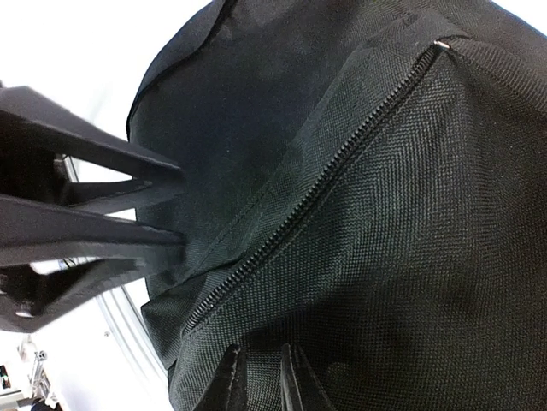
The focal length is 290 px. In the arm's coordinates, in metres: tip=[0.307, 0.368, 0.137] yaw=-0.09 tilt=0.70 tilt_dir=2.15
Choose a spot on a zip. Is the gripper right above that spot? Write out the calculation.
Zip: pixel (361, 134)
Spot straight below the gripper: (273, 353)
Offset right in the image: about 0.031 m
Offset up in the image: about 0.072 m
Image right, in the arm's axes = (cos(yaw), sin(yaw)) = (cos(-0.09), sin(-0.09)) = (0.996, -0.090)
Image up, in the arm's axes = (-sin(yaw), cos(yaw)) = (0.090, 0.996)
Move = offset right * image right + offset up * image up = 0.031 * (0.996, -0.090) + 0.072 * (0.090, 0.996) = (0.037, 0.069) m
Goal = tip + move = (0.307, 0.368) + (0.037, 0.069) = (0.344, 0.437) m
Length of the move = sqrt(0.037^2 + 0.069^2) = 0.078 m
Lined up (within 0.02 m)? 0.078 >= 0.02, so no
